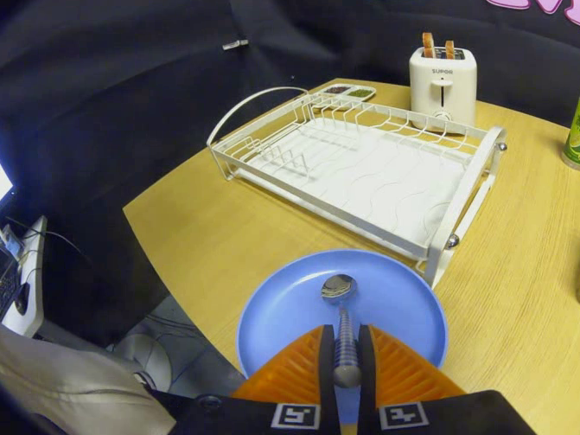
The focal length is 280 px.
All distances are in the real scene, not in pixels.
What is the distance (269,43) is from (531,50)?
33.89 inches

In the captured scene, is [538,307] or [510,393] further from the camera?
[538,307]

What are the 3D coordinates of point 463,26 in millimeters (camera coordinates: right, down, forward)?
(381, -544, 433)

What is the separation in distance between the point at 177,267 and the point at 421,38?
0.807 meters

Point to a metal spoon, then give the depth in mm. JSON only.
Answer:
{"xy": [340, 288], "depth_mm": 250}

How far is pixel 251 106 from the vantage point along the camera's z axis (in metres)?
0.975

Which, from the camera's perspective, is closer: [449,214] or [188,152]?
[449,214]

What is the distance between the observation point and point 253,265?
0.349m

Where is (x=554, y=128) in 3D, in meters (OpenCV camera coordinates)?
(0.558, -0.233, 0.384)

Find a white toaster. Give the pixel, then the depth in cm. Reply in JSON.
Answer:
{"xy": [443, 87], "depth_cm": 37.1}

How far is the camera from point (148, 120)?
80.2cm

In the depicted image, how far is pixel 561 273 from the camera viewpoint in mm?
201

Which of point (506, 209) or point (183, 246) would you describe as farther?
point (183, 246)

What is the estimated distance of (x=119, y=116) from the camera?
0.732m

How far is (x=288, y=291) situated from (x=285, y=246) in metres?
0.099

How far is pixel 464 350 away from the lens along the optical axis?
195 millimetres

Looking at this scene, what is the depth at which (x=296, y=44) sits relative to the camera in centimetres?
83.3

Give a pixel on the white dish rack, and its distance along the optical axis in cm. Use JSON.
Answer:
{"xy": [360, 171], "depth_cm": 41.0}

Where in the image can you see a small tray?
[347,94]

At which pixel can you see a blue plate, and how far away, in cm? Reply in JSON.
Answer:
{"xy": [299, 310], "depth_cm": 25.3}

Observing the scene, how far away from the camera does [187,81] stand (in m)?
0.810

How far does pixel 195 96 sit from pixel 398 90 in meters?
0.653
